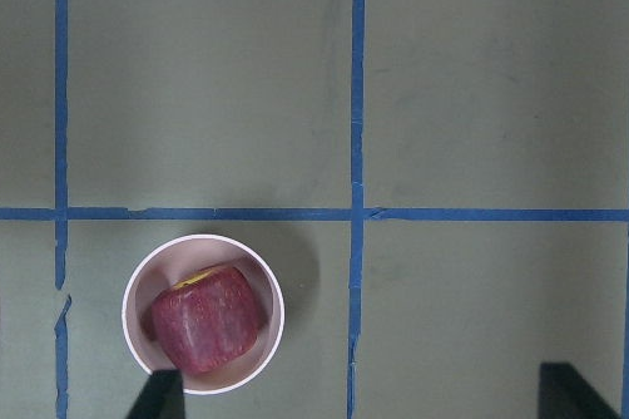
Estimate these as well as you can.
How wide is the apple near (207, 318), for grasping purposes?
I'd say 0.079 metres.
